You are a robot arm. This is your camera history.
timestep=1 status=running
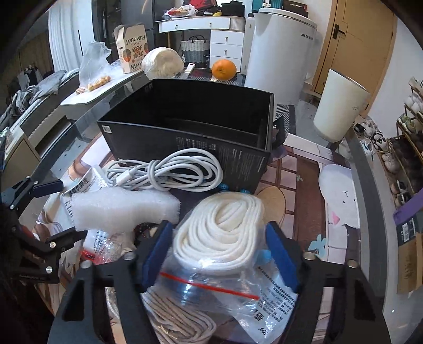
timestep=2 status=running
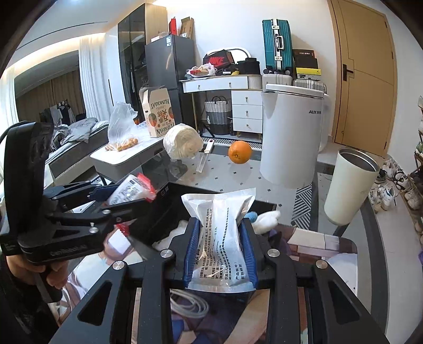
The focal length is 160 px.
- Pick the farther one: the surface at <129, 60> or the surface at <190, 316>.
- Of the surface at <129, 60> and the surface at <190, 316>, the more remote from the camera is the surface at <129, 60>.
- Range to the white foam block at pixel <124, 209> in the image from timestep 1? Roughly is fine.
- The depth of the white foam block at pixel <124, 209> in the image from timestep 1 is 0.11 m.
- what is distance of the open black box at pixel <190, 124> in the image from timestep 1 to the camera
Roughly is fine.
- The distance from the camera to the open black box at pixel <190, 124> in the image from timestep 1 is 0.23 m.
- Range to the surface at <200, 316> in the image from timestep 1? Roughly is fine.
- The surface at <200, 316> in the image from timestep 1 appears at a camera distance of 0.09 m.
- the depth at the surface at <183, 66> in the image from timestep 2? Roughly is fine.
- The camera is separated from the surface at <183, 66> in the image from timestep 2 by 1.68 m.
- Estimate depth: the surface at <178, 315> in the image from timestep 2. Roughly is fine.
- The camera sees the surface at <178, 315> in the image from timestep 2 at a depth of 0.15 m.
